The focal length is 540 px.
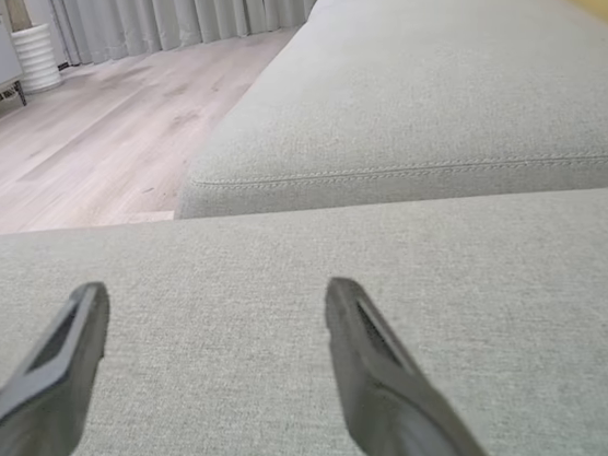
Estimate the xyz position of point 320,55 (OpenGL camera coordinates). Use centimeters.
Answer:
(2.3, 27.4, -88.9)

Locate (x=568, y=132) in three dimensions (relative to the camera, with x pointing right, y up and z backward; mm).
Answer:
(232, 84, -530)

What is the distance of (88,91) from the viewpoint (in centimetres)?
283.4

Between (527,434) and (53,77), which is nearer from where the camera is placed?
(527,434)

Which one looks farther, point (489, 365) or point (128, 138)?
point (128, 138)

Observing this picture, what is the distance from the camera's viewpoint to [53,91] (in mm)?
3006

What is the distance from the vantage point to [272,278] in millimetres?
300

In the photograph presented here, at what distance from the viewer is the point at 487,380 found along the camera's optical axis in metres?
0.218

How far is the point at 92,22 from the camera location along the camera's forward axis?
357.4 centimetres

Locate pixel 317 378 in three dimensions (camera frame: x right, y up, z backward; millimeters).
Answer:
(5, -62, -224)

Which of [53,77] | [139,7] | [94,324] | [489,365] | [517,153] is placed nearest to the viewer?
[94,324]

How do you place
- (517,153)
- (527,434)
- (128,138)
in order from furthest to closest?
(128,138)
(517,153)
(527,434)

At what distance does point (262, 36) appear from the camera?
10.926 feet

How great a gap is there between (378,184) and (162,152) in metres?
1.306

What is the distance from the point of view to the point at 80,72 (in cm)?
338.8

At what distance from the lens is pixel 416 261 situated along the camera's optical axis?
30.1 centimetres

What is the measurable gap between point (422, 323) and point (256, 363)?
0.077m

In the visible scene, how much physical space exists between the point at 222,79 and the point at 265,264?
232.9cm

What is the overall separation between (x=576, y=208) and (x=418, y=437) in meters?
0.321

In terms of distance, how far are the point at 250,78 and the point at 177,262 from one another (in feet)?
7.340

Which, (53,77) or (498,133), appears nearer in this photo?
(498,133)

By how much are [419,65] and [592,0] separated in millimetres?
563

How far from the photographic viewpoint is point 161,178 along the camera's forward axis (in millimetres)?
1531
